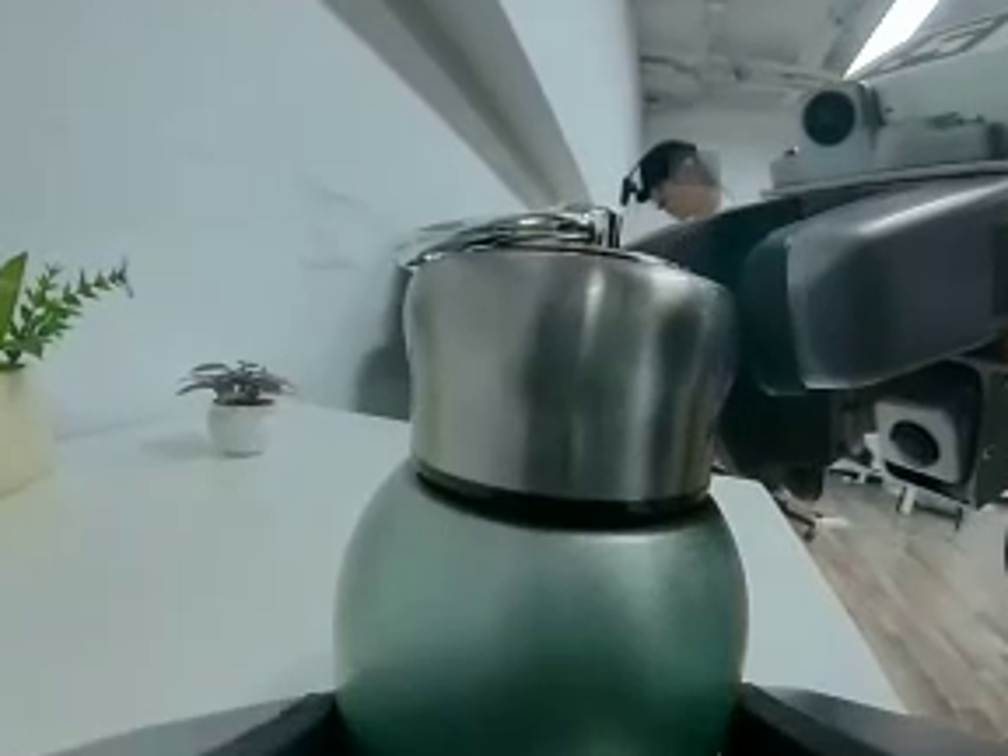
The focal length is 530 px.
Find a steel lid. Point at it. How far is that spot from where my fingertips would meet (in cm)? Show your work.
Where the fingertips would meet: at (559, 684), depth: about 11.0 cm
Steel lid: at (565, 386), depth: about 6.0 cm
Ahead = object depth - fingertip depth = 6.0 - 11.0 = -5.0 cm
Right of the fingertips: about -0.3 cm
Down from the fingertips: about -6.0 cm
Distance = sqrt(ahead^2 + right^2 + down^2) = sqrt((-5.0)^2 + (-0.3)^2 + (-6.0)^2) = 7.8 cm
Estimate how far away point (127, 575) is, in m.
0.218
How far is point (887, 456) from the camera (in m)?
0.157
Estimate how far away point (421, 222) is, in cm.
103.9
